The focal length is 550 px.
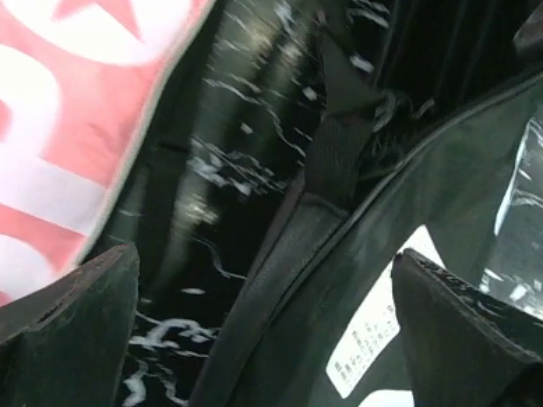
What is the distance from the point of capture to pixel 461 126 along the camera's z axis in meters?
0.171

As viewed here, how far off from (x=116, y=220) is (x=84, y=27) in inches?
4.17

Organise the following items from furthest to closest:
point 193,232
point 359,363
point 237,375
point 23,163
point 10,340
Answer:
1. point 193,232
2. point 23,163
3. point 359,363
4. point 237,375
5. point 10,340

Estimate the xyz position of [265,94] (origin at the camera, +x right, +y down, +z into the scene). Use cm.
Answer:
(-0.4, -6.9, 34.0)

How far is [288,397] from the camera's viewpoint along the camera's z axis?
0.178m

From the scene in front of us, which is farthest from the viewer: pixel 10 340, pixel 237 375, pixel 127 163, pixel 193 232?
pixel 193 232

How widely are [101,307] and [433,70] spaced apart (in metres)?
0.309

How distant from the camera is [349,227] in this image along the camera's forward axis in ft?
0.530

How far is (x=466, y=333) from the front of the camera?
0.095 meters

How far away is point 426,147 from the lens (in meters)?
0.166

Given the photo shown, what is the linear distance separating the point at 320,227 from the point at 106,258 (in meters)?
0.064

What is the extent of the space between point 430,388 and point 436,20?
0.312 m

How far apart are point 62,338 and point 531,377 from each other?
0.251 feet

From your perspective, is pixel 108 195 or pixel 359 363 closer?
pixel 359 363

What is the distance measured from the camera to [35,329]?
0.291 ft

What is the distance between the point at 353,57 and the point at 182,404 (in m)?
0.240

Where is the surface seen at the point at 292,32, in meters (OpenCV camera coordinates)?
(0.014, -0.111, 0.350)

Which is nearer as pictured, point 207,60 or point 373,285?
point 373,285

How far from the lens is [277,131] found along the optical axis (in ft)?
1.112

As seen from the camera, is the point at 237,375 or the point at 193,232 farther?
the point at 193,232

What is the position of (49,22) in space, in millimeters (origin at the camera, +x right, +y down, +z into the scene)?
(-116, -95, 281)

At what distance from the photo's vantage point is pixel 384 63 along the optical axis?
36.3 centimetres

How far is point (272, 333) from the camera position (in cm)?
16.7
